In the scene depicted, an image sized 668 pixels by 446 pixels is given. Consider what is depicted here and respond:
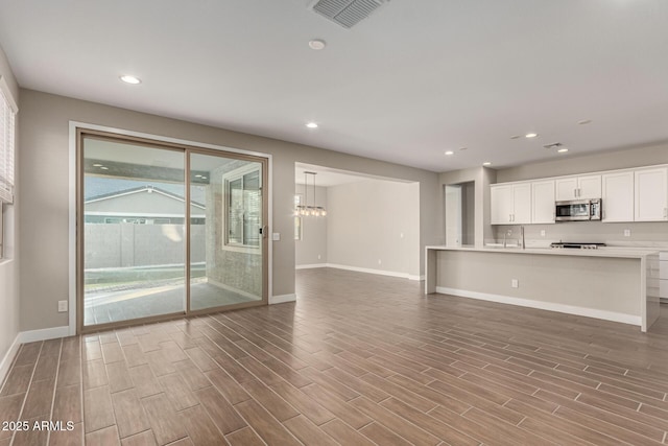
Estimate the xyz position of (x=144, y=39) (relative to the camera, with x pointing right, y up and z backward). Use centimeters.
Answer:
(-152, 147, -262)

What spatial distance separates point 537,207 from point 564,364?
5.02 m

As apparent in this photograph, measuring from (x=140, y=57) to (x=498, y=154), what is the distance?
6.07 m

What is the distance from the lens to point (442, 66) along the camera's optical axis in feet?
9.94

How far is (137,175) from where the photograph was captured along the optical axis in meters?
4.32

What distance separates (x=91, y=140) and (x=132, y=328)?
2344mm

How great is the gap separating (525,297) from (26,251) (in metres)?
6.62

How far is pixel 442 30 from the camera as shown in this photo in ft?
8.11

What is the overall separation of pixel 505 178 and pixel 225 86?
6927 millimetres

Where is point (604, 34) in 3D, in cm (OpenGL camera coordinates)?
(208, 144, -252)

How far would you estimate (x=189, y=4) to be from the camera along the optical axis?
87.4 inches

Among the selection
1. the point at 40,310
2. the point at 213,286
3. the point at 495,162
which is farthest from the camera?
the point at 495,162

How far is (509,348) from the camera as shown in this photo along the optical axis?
11.0 feet

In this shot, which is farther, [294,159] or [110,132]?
[294,159]

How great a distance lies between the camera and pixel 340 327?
13.4 feet

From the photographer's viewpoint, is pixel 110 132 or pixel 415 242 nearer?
pixel 110 132

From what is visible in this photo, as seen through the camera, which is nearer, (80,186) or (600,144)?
(80,186)

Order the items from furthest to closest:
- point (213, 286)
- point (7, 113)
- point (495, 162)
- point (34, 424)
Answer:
point (495, 162) > point (213, 286) > point (7, 113) > point (34, 424)

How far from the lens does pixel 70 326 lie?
12.3 feet

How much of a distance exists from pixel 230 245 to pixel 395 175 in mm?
4079

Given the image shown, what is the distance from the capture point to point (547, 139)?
5387 millimetres

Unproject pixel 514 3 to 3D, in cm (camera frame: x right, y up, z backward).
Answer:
(119, 145, -217)

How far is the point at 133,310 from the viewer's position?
425cm
